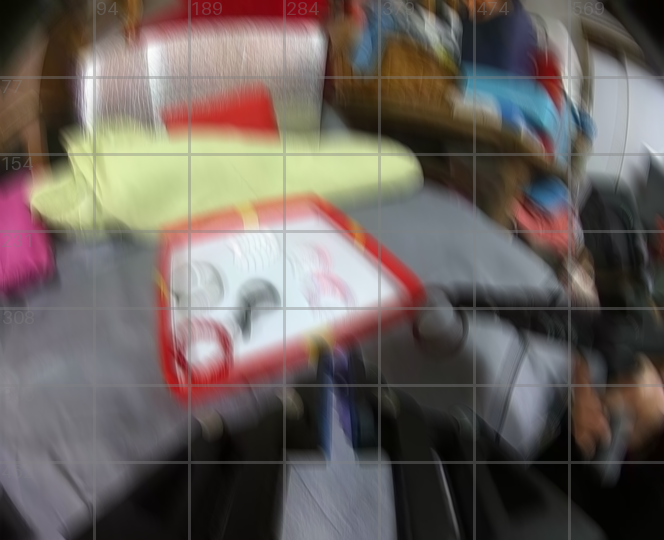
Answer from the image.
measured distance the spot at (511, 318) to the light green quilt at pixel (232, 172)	44.8 centimetres
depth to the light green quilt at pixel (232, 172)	41.0 centimetres
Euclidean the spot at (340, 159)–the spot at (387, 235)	20.8 centimetres
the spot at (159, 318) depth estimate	21.0 centimetres
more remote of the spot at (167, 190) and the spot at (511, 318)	the spot at (167, 190)
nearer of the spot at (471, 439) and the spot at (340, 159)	the spot at (471, 439)
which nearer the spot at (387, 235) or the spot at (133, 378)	the spot at (133, 378)
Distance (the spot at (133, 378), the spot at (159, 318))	6.9 centimetres
